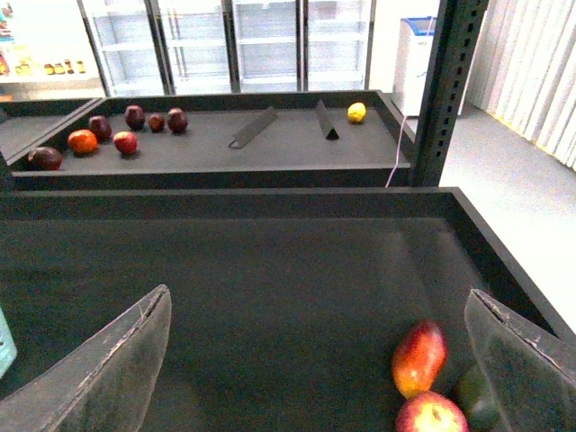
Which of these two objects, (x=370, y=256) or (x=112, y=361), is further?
(x=370, y=256)

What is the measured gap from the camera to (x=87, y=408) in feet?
0.212

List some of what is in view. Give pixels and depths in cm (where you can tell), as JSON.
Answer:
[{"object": "dark greenish fruit", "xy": [475, 396]}, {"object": "red-and-yellow apple", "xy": [419, 356], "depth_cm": 47.4}]

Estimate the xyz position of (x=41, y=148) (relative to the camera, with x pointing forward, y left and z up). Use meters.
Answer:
(1.060, 0.735, 0.216)

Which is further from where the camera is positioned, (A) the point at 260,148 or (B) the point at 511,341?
(A) the point at 260,148

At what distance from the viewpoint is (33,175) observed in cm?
92.5

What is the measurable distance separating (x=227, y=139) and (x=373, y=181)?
0.592 meters

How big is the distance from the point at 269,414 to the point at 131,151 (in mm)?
991

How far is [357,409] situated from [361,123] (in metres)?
1.111

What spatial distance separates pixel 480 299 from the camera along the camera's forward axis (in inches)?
3.70

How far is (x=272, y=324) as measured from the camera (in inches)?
23.46

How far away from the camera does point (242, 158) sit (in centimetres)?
113.1

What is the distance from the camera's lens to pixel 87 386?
2.53 inches

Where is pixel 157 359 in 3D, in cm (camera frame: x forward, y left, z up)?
(9.0, 3.3, -3.5)

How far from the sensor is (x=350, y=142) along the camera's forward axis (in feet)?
3.973

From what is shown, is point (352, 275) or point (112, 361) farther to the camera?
point (352, 275)

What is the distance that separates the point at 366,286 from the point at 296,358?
0.204 meters

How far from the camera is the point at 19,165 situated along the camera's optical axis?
3.356 ft
